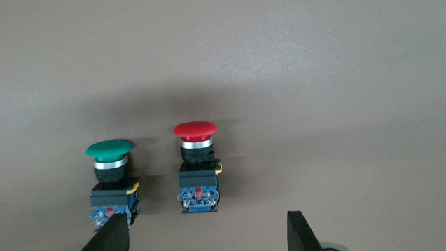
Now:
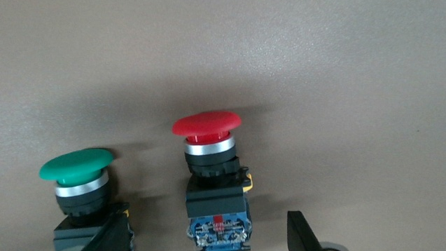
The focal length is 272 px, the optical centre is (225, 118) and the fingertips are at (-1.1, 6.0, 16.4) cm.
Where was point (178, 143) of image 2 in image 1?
[175, 140]
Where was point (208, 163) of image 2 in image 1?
[194, 153]
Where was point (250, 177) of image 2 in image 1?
[220, 165]
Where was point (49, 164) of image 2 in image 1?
[91, 147]
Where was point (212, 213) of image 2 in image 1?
[194, 185]
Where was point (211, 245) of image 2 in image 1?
[192, 206]
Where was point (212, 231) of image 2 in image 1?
[194, 197]
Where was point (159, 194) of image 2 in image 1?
[160, 173]
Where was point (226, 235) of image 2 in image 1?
[202, 200]
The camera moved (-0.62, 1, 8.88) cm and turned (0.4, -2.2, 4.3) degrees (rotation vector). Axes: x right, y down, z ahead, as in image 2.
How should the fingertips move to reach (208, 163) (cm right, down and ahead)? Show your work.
Same point in image 1: (194, 153)
Lens distortion: small
Corrected for the turn = (194, 153) rotated by (-0.4, 2.2, -4.3) degrees = (207, 157)
Shift in y = 157 - 163 = -6 px, too small to triangulate
Depth ≈ 15.2 cm
Right of the camera = (x - centre x) * depth / focal length = (208 - 225) * 15.2 / 272 = -0.9 cm
Down from the camera = (y - centre y) * depth / focal length = (163 - 118) * 15.2 / 272 = 2.5 cm
From the fingertips = (right, down, depth) - fingertips = (-0.9, 2.5, 15.2) - (-1.1, 6.0, 16.4) = (0.2, -3.5, -1.2) cm
Between the fingers? no
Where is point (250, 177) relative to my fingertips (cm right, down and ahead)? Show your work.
Same point in image 1: (220, 165)
Lens distortion: small
Corrected for the turn = (220, 165) rotated by (-0.4, 2.2, -4.3) degrees = (234, 167)
Shift in x = 234 - 250 = -16 px
Pixels from centre = 234 - 225 = 9 px
Depth = (focal length * move right - pixels from centre * move ahead) / shift = (272 * (-0.62) - 9 * 8.88) / (-16) = (-168.64 - 79.92) / (-16) = -248.56 / (-16) = 15.5 cm
Right of the camera = (x - centre x) * depth / focal length = (250 - 225) * 15.5 / 272 = 1.4 cm
Down from the camera = (y - centre y) * depth / focal length = (177 - 118) * 15.5 / 272 = 3.4 cm
From the fingertips = (right, down, depth) - fingertips = (1.4, 3.4, 15.5) - (-1.1, 6.0, 16.4) = (2.5, -2.6, -0.9) cm
Between the fingers? no
